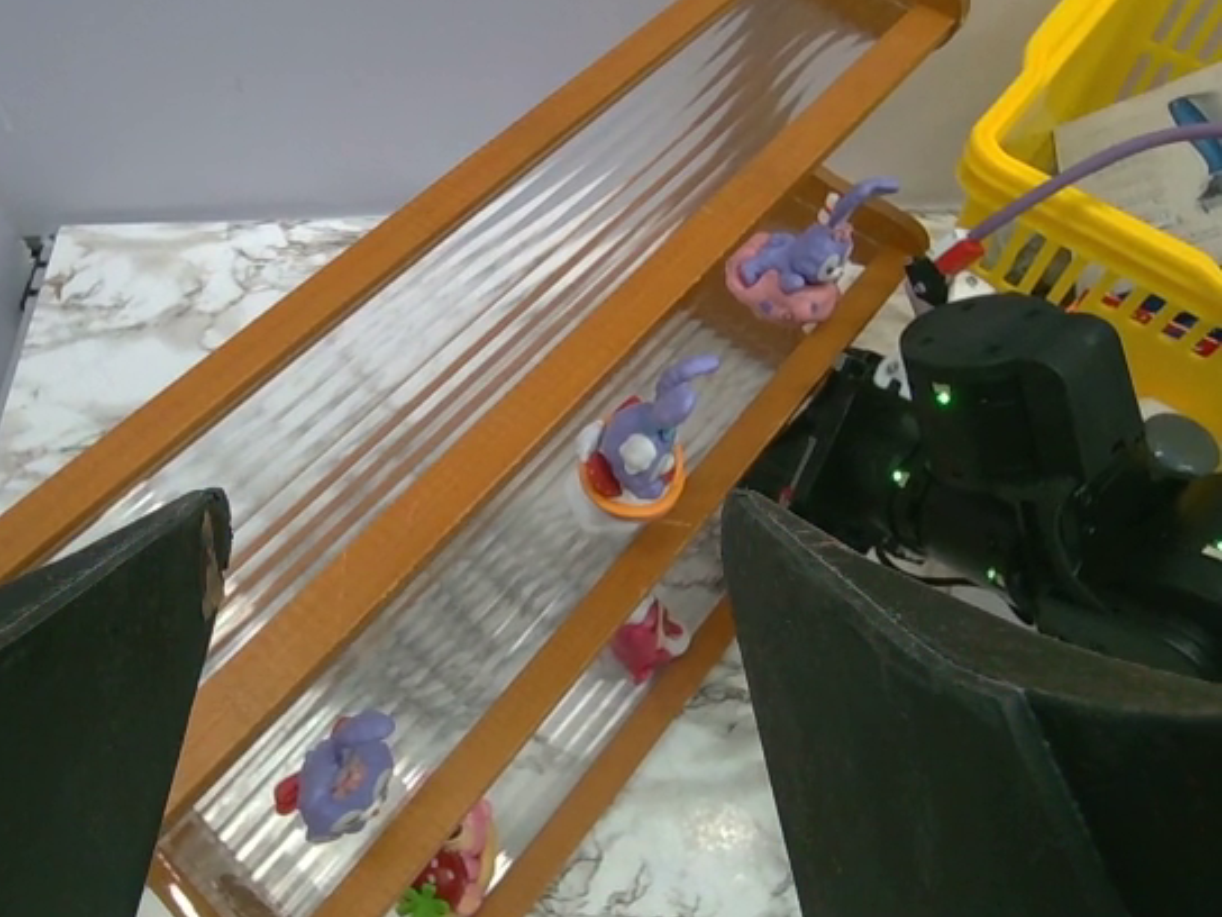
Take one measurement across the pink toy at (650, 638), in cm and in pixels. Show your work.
Real span ~ 3.8 cm
Opposite edges: (623, 663), (673, 618)
Apparent span = sqrt((673 - 623)**2 + (663 - 618)**2) = 67 px
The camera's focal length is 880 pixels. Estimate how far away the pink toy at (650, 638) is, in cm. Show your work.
Depth = focal length * real span / apparent span = 880 * 3.8 / 67 = 49.9 cm
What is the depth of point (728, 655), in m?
0.538
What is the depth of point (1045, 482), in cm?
32.4
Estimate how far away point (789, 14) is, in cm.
42.1
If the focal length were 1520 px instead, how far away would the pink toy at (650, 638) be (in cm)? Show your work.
Depth = focal length * real span / apparent span = 1520 * 3.8 / 67 = 86.2 cm
